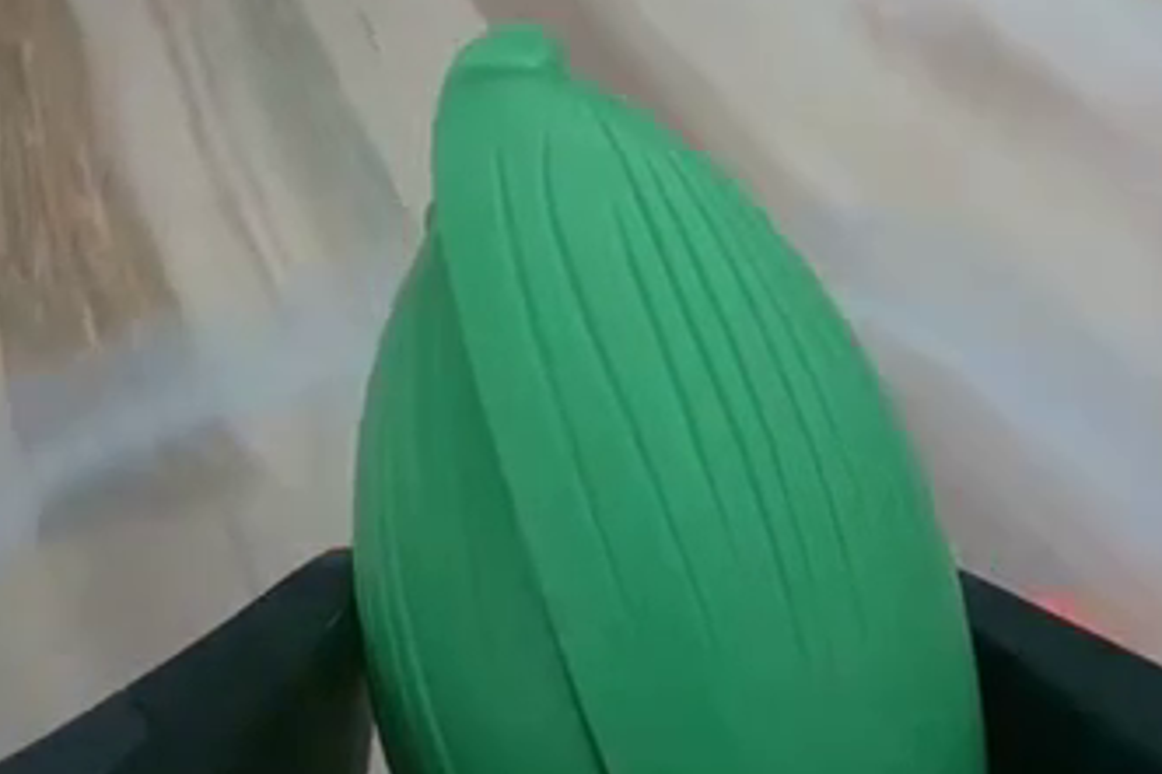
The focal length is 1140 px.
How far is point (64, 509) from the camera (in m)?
0.196
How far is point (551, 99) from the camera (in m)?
0.091
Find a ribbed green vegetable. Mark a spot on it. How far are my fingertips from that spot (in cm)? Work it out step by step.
Where the fingertips would meet: at (631, 592), depth: about 10.9 cm
Ribbed green vegetable: at (666, 618), depth: about 7.1 cm
Ahead = object depth - fingertip depth = 7.1 - 10.9 = -3.8 cm
Right of the fingertips: about -0.1 cm
Down from the fingertips: about -0.5 cm
Distance = sqrt(ahead^2 + right^2 + down^2) = sqrt((-3.8)^2 + (-0.1)^2 + (-0.5)^2) = 3.8 cm
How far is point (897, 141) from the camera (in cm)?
27.3
